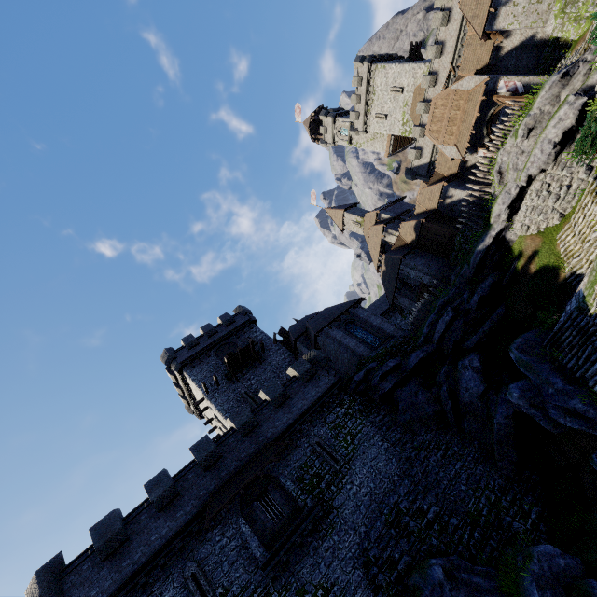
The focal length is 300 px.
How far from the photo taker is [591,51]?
627 inches

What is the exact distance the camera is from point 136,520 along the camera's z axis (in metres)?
16.9

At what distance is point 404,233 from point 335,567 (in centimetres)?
3051

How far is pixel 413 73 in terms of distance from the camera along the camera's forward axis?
149ft

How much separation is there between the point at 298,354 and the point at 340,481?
51.3 feet

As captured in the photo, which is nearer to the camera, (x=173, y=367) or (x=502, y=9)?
(x=502, y=9)

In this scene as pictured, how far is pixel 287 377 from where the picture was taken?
1221 inches

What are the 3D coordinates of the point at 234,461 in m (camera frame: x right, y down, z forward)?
(-4.09, 10.41, 19.09)

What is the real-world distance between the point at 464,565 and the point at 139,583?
15.8m

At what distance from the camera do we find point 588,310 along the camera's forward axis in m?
13.8

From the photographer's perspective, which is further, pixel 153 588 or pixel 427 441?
pixel 427 441

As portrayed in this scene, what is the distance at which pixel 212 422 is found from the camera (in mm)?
34562

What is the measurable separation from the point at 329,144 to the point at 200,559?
226 feet

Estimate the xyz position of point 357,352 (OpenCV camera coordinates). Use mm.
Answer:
(5097, 4616, 25688)

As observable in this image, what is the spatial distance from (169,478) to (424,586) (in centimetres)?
1425

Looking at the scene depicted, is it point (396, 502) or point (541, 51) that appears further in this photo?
point (541, 51)

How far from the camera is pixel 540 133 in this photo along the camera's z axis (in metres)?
17.5

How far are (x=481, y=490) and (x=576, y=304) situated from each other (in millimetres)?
11280

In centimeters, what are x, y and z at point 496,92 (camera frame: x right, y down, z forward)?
(1619, -1680, 2438)

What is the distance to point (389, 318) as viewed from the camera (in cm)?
4688

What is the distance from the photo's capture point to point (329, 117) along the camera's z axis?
2422 inches

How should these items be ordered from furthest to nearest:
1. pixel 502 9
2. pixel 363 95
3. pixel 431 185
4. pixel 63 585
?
1. pixel 363 95
2. pixel 431 185
3. pixel 502 9
4. pixel 63 585

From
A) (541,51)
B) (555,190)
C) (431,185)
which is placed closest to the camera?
(555,190)
